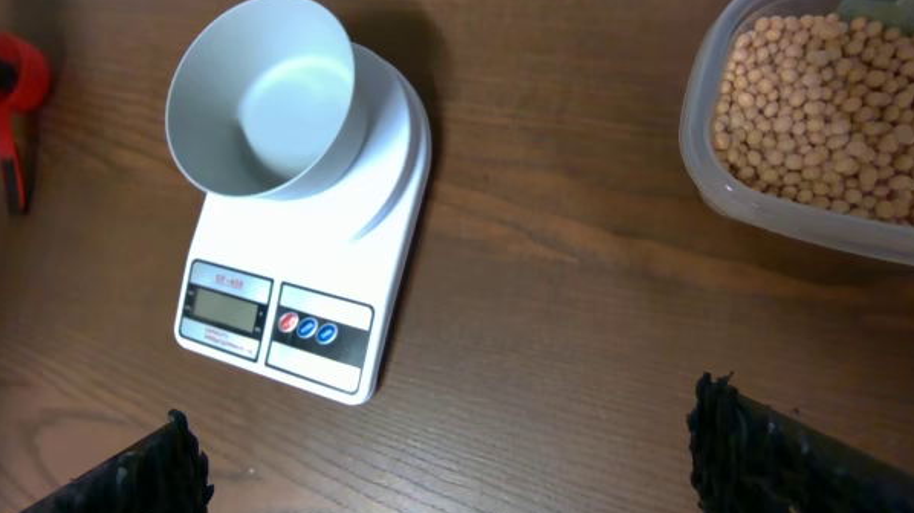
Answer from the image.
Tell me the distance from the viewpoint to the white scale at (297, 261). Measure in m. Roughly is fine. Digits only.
0.31
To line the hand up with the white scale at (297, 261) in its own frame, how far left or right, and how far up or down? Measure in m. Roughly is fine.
left 0.09, down 0.06
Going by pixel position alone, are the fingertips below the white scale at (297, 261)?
yes
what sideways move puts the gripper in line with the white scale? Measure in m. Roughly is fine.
left 0.09
